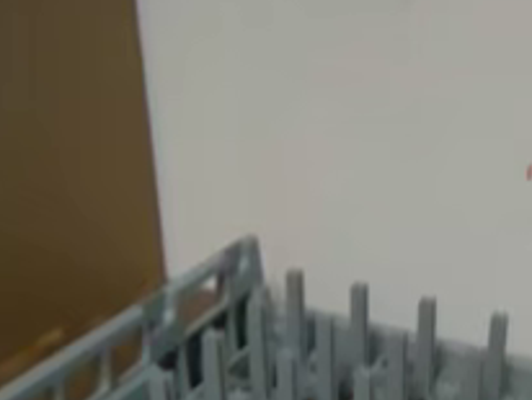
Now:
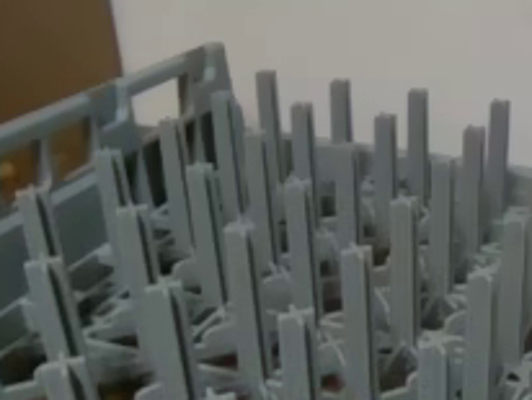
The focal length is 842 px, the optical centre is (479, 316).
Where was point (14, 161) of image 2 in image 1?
[79, 374]
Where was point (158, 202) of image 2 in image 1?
[195, 385]
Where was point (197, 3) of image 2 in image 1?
[234, 187]
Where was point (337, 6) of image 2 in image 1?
[358, 201]
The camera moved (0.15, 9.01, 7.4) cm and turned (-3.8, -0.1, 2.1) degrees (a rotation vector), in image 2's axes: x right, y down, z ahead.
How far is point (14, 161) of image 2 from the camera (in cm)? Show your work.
Match in image 1: (79, 374)
Lens distortion: too large to triangulate
Estimated depth ≈ 43.2 cm
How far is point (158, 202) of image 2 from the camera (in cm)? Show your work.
Match in image 1: (195, 385)
Lens distortion: small
Corrected for the turn = (195, 385) rotated by (3.8, 0.1, -2.1) degrees = (199, 339)
Shift in y = 339 - 202 = 137 px
Pixels from centre = 339 - 316 = 23 px
Depth = (focal length · move down - pixels from centre · move ahead) / shift = (842 · 9.01 - 23 · 7.4) / 137 = (7586.42 - 170.2) / 137 = 7416.22 / 137 = 54.1 cm
